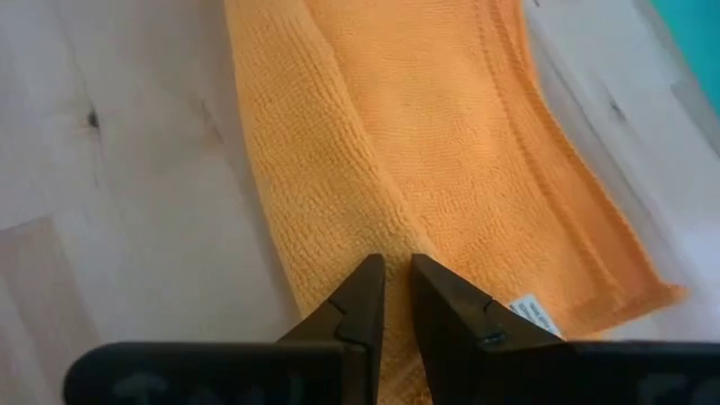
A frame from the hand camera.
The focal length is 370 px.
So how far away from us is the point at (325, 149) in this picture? 12.0 centimetres or so.
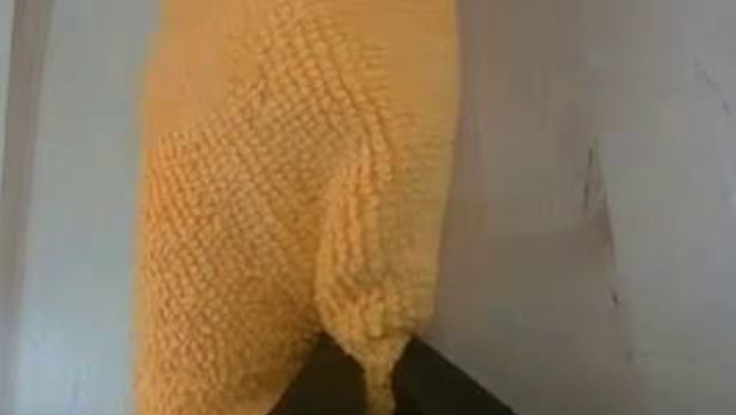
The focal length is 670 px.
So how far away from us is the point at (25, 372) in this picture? 13.5 centimetres or so.
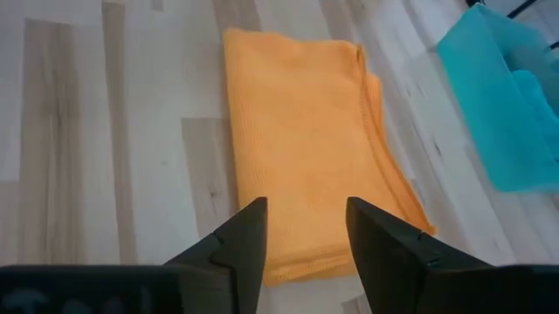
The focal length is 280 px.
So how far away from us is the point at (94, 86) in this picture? 18.4 centimetres or so.
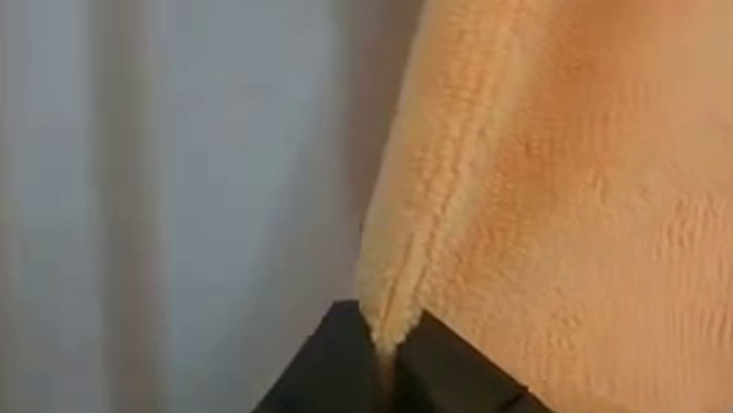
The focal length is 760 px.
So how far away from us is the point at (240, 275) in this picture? 12.5 centimetres or so.
